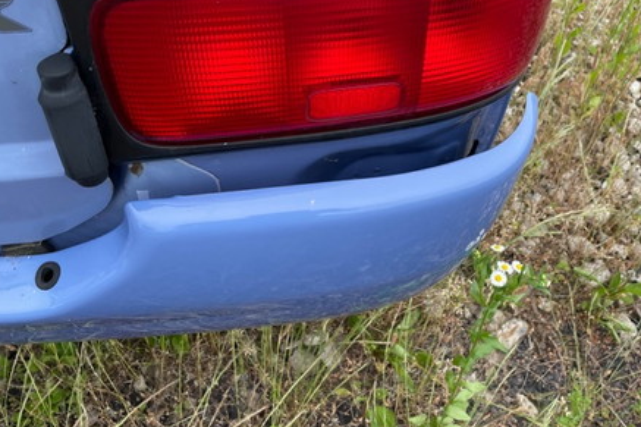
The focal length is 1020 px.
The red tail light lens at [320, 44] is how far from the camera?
Approximately 60.7 centimeters.

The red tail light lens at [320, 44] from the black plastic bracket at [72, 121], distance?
Approximately 15.2 centimeters.

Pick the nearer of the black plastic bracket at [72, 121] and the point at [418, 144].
The black plastic bracket at [72, 121].

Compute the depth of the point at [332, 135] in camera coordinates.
Approximately 65.5 centimeters.

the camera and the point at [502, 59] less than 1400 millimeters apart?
Yep.

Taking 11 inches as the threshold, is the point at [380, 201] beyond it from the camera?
Yep.

